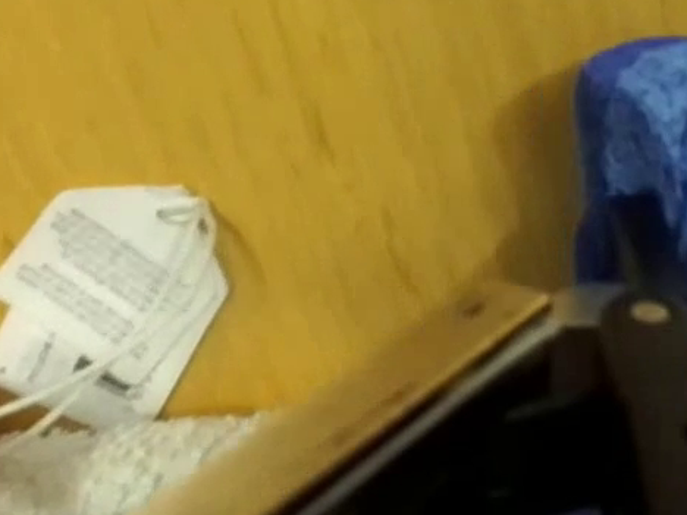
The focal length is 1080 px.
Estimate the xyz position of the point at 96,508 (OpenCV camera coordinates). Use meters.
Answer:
(-0.041, 0.042, 0.198)

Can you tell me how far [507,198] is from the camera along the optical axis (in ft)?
0.63

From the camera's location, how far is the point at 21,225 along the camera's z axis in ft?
0.67

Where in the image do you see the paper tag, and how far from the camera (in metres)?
(99, 291), 0.205 metres

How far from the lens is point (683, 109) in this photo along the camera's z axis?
0.15 metres

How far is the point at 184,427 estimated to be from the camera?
0.21m

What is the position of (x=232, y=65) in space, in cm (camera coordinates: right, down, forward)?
(-1.8, -3.3, 18.6)

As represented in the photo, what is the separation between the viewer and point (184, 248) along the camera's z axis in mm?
200

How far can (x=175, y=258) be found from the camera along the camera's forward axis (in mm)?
201

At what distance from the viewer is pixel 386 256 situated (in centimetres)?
19.8

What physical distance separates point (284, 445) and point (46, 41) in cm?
10.8

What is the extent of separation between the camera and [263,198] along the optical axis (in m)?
0.20

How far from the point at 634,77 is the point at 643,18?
0.077 ft

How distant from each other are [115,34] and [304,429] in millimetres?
101

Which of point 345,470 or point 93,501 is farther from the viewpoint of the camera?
point 93,501

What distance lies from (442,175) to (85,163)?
0.203ft

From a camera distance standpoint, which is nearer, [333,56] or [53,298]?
[333,56]

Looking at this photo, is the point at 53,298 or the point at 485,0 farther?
the point at 53,298
